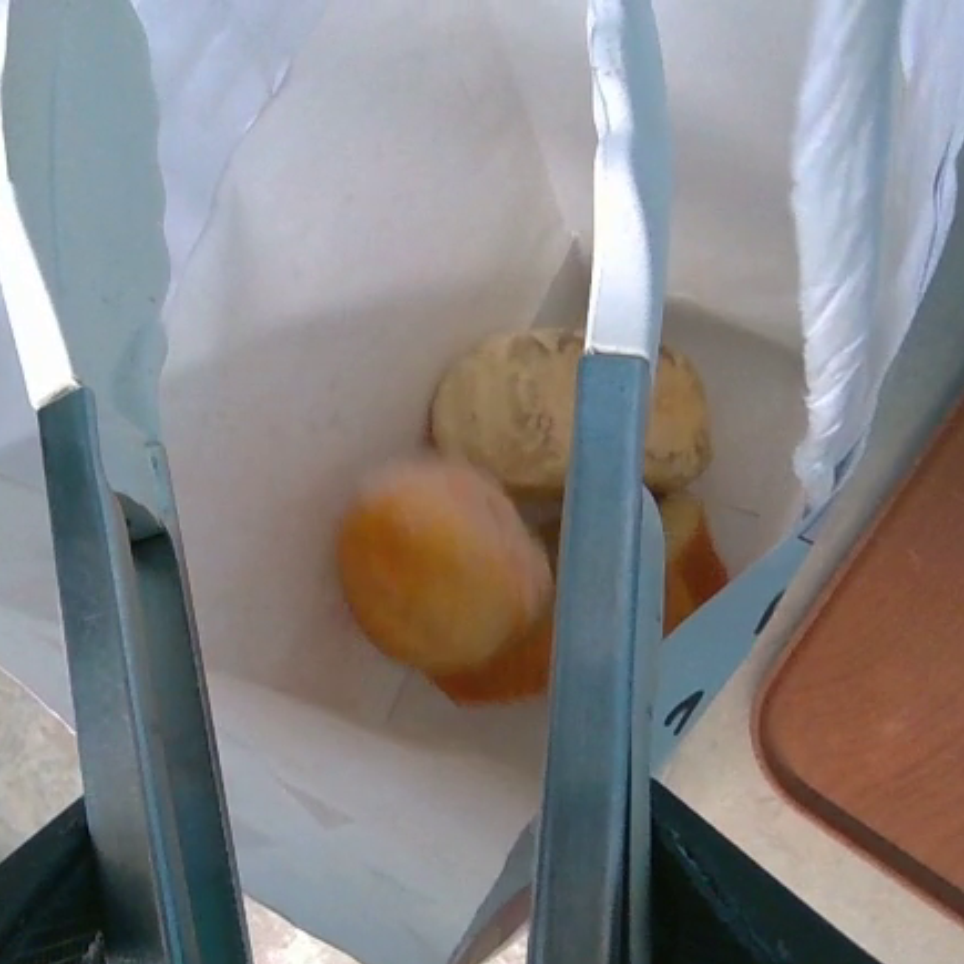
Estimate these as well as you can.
The lateral correction needed for the paler roll seen at x=550, y=411 is to the right.
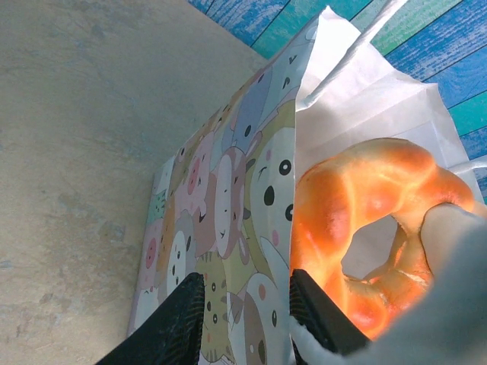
The lateral correction needed for the bagel seen at x=358, y=214 is to the right.
